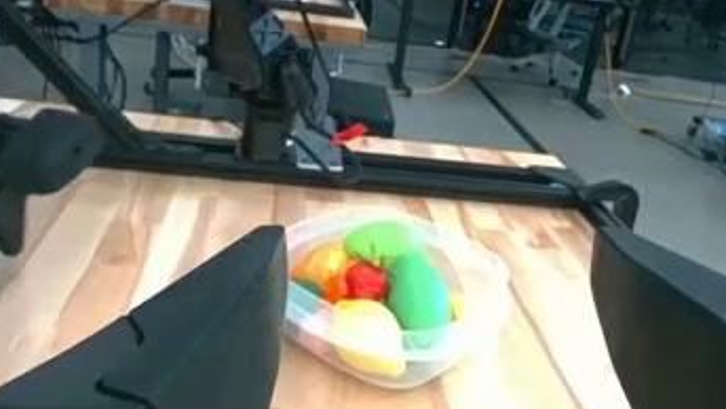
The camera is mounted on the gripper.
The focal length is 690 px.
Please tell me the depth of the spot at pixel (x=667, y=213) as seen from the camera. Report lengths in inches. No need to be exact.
119 in.
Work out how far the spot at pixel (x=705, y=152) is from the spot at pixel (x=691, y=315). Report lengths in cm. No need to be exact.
437 cm.
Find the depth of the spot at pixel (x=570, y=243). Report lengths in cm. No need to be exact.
71 cm.
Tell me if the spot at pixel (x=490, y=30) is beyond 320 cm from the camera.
Yes.
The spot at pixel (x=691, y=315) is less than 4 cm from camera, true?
No.
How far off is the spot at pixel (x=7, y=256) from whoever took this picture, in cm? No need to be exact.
54 cm.
